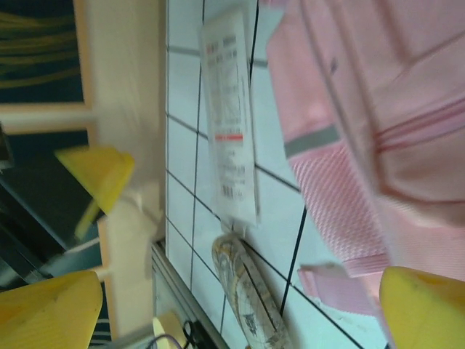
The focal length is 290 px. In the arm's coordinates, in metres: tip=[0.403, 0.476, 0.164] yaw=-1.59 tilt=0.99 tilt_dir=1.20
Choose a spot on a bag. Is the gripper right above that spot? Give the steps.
Bag: at (378, 123)
Going straight down, the gripper lands at: (430, 207)
Error right in the image ≈ 0.002 m
Error up in the image ≈ 0.050 m
Image right, in the arm's axes = (cos(yaw), sin(yaw)) = (cos(-1.59), sin(-1.59)) = (-0.019, -1.000)
Image up, in the arm's axes = (-sin(yaw), cos(yaw)) = (1.000, -0.019)
Move = error right * image right + error up * image up = 0.002 * (-0.019, -1.000) + 0.050 * (1.000, -0.019) = (0.050, -0.003) m
Goal = tip + move = (0.403, 0.476) + (0.050, -0.003) = (0.453, 0.473) m
Distance to move = sqrt(0.050^2 + (-0.003)^2) = 0.050 m
Lined up (within 0.02 m)? 0.050 >= 0.02, so no
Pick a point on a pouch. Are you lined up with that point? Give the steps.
Pouch: at (247, 291)
Going straight down, the gripper lands at: (430, 207)
Error right in the image ≈ -0.154 m
Error up in the image ≈ -0.123 m
Image right, in the arm's axes = (cos(yaw), sin(yaw)) = (cos(-1.59), sin(-1.59)) = (-0.019, -1.000)
Image up, in the arm's axes = (-sin(yaw), cos(yaw)) = (1.000, -0.019)
Move = error right * image right + error up * image up = -0.154 * (-0.019, -1.000) + (-0.123) * (1.000, -0.019) = (-0.120, 0.156) m
Goal = tip + move = (0.403, 0.476) + (-0.120, 0.156) = (0.283, 0.632) m
Distance to move = sqrt((-0.120)^2 + 0.156^2) = 0.197 m
Lined up (within 0.02 m)? 0.197 >= 0.02, so no
